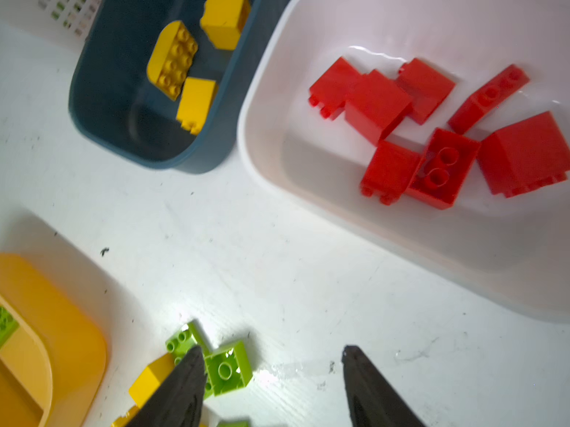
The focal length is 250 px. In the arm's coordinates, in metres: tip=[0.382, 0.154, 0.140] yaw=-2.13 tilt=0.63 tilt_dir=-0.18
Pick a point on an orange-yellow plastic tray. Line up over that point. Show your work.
Orange-yellow plastic tray: pixel (21, 392)
Going straight down, the gripper lands at: (306, 296)
Offset right in the image ~ -0.349 m
Offset up in the image ~ -0.125 m
Image right, in the arm's axes = (cos(yaw), sin(yaw)) = (cos(-2.13), sin(-2.13)) = (-0.531, -0.848)
Image up, in the arm's axes = (-sin(yaw), cos(yaw)) = (0.848, -0.531)
Move = offset right * image right + offset up * image up = -0.349 * (-0.531, -0.848) + (-0.125) * (0.848, -0.531) = (0.079, 0.362) m
Goal = tip + move = (0.382, 0.154) + (0.079, 0.362) = (0.461, 0.516) m
Length of the move = sqrt(0.079**2 + 0.362**2) = 0.371 m
Lined up already (within 0.02 m)? 0.371 >= 0.02, so no
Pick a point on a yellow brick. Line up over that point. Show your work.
Yellow brick: pixel (199, 89)
Going straight down, the gripper lands at: (306, 296)
Offset right in the image ~ -0.097 m
Offset up in the image ~ 0.183 m
Image right, in the arm's axes = (cos(yaw), sin(yaw)) = (cos(-2.13), sin(-2.13)) = (-0.531, -0.848)
Image up, in the arm's axes = (-sin(yaw), cos(yaw)) = (0.848, -0.531)
Move = offset right * image right + offset up * image up = -0.097 * (-0.531, -0.848) + 0.183 * (0.848, -0.531) = (0.207, -0.015) m
Goal = tip + move = (0.382, 0.154) + (0.207, -0.015) = (0.589, 0.139) m
Length of the move = sqrt(0.207**2 + (-0.015)**2) = 0.208 m
Lined up already (within 0.02 m)? 0.208 >= 0.02, so no
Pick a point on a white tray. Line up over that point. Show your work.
White tray: pixel (531, 249)
Going straight down, the gripper lands at: (306, 296)
Offset right in the image ~ 0.167 m
Offset up in the image ~ 0.042 m
Image right, in the arm's axes = (cos(yaw), sin(yaw)) = (cos(-2.13), sin(-2.13)) = (-0.531, -0.848)
Image up, in the arm's axes = (-sin(yaw), cos(yaw)) = (0.848, -0.531)
Move = offset right * image right + offset up * image up = 0.167 * (-0.531, -0.848) + 0.042 * (0.848, -0.531) = (-0.053, -0.164) m
Goal = tip + move = (0.382, 0.154) + (-0.053, -0.164) = (0.329, -0.010) m
Length of the move = sqrt((-0.053)**2 + (-0.164)**2) = 0.172 m
Lined up already (within 0.02 m)? 0.172 >= 0.02, so no
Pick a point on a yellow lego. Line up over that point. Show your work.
Yellow lego: pixel (175, 50)
Going straight down, the gripper lands at: (306, 296)
Offset right in the image ~ -0.129 m
Offset up in the image ~ 0.229 m
Image right, in the arm's axes = (cos(yaw), sin(yaw)) = (cos(-2.13), sin(-2.13)) = (-0.531, -0.848)
Image up, in the arm's axes = (-sin(yaw), cos(yaw)) = (0.848, -0.531)
Move = offset right * image right + offset up * image up = -0.129 * (-0.531, -0.848) + 0.229 * (0.848, -0.531) = (0.263, -0.012) m
Goal = tip + move = (0.382, 0.154) + (0.263, -0.012) = (0.645, 0.142) m
Length of the move = sqrt(0.263**2 + (-0.012)**2) = 0.263 m
Lined up already (within 0.02 m)? 0.263 >= 0.02, so no
